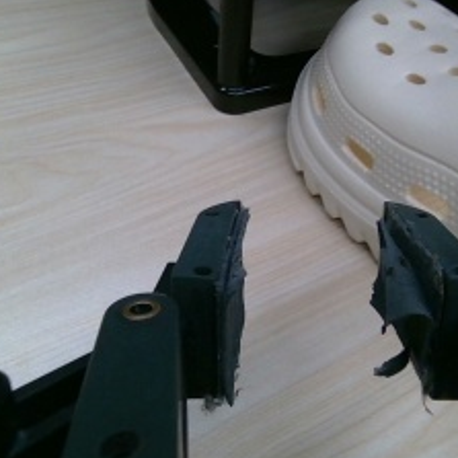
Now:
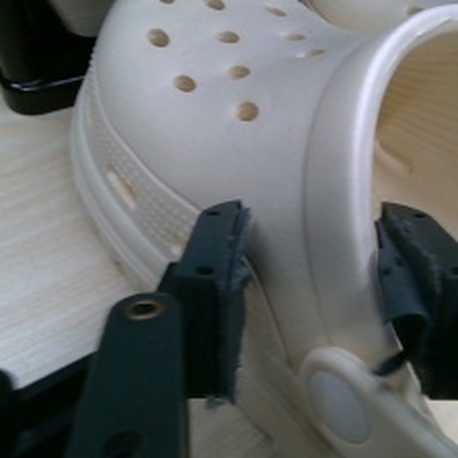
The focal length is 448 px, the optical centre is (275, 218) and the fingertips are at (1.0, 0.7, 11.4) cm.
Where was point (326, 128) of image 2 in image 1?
out of view
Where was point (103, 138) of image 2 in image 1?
[344, 119]
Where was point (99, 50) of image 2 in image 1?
[334, 58]
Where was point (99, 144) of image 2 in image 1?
[338, 124]
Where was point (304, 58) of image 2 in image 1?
out of view
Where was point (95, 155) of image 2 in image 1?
[328, 133]
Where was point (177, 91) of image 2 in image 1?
[411, 84]
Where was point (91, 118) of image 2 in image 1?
[322, 107]
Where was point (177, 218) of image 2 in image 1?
[419, 172]
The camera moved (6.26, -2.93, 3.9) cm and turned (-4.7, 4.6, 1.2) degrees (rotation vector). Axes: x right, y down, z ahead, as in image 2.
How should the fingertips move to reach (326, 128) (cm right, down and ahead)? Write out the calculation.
In image 1: out of view, so can't triangulate
Depth by eye: about 8.9 cm
Right of the camera = (x - centre x) * depth / focal length = (326 - 275) * 8.9 / 448 = 1.0 cm
Down from the camera = (y - centre y) * depth / focal length = (128 - 218) * 8.9 / 448 = -1.8 cm
Offset = (right, down, depth) - fingertips = (1.0, -1.8, 8.9) - (1.0, 0.7, 11.4) = (0.0, -2.5, -2.5) cm
Would the fingertips close on that exact spot? no
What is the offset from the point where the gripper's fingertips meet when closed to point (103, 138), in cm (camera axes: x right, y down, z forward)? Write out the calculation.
In image 1: (344, 119)
Lens distortion: small
Corrected for the turn = (344, 119) rotated by (4.7, -4.6, -1.2) degrees = (306, 80)
Parallax in x = 306 - 103 = 203 px
Pixels from centre = 306 - 275 = 31 px
Depth = (focal length * move right - pixels from centre * move ahead) / parallax = (448 * 6.26 - 31 * 3.9) / 203 = (2804.48 - 120.9) / 203 = 2683.58 / 203 = 13.2 cm
Right of the camera = (x - centre x) * depth / focal length = (103 - 275) * 13.2 / 448 = -5.1 cm
Down from the camera = (y - centre y) * depth / focal length = (138 - 218) * 13.2 / 448 = -2.4 cm
Offset = (right, down, depth) - fingertips = (-5.1, -2.4, 13.2) - (1.0, 0.7, 11.4) = (-6.1, -3.1, 1.8) cm
Would the fingertips close on that exact spot? no
